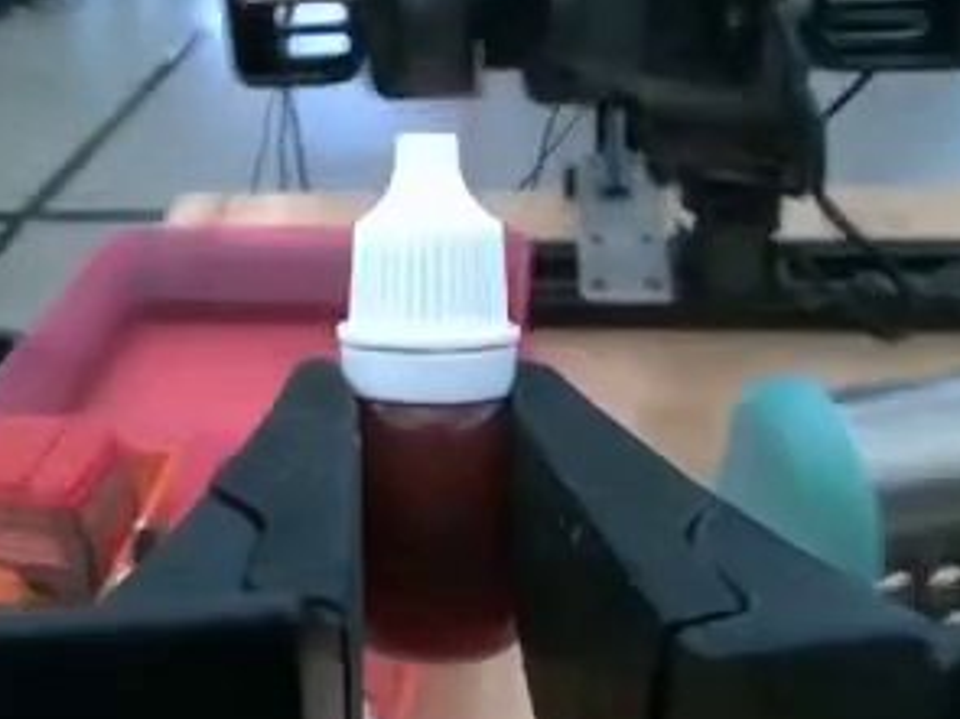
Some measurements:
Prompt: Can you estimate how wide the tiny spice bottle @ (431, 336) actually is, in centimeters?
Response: 1.4

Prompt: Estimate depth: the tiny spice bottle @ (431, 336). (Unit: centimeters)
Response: 9.6

